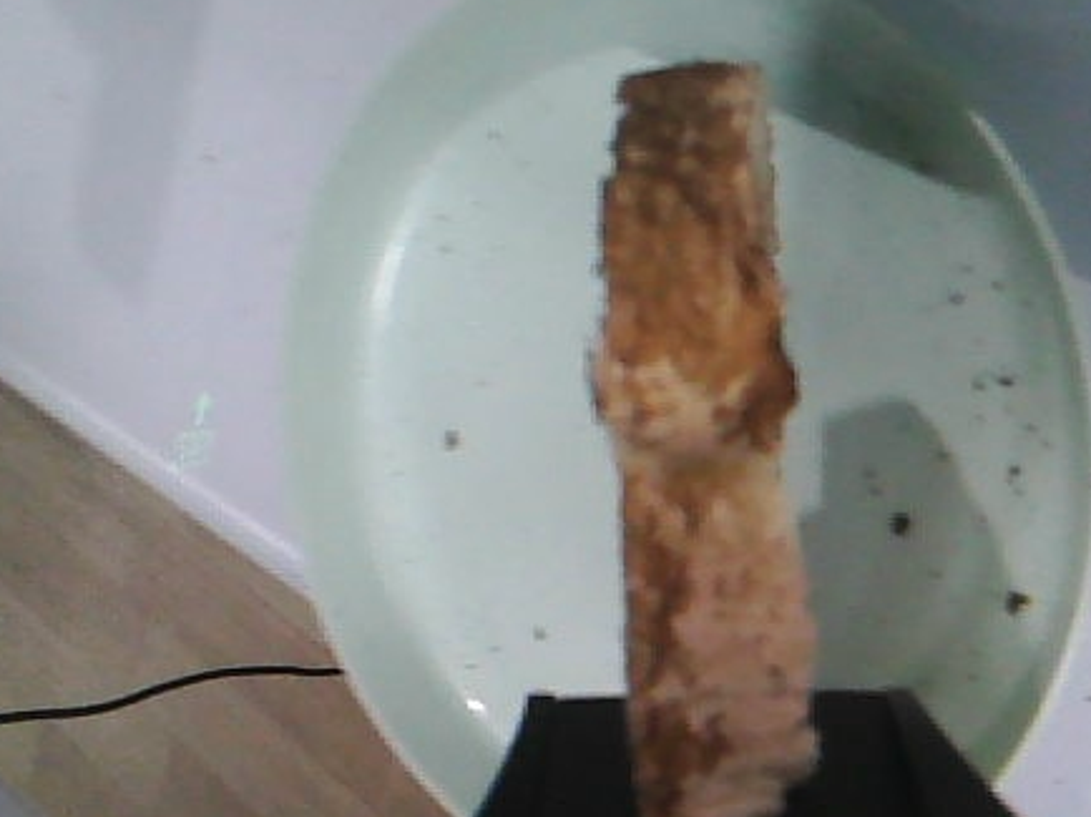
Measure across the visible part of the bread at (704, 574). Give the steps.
True size ≈ 1.5 cm
Endpoints: (626, 583), (799, 565)
Apparent size = √((799 - 626)² + (583 - 565)²) = 174 px
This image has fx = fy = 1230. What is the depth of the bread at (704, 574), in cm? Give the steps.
Depth = focal length · true size / apparent size = 1230 · 1.5 / 174 = 10.6 cm
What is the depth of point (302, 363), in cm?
28.5
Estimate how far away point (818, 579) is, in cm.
23.7
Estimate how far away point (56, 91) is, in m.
0.350
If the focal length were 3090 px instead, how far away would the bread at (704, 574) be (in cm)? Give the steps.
Depth = focal length · true size / apparent size = 3090 · 1.5 / 174 = 26.6 cm
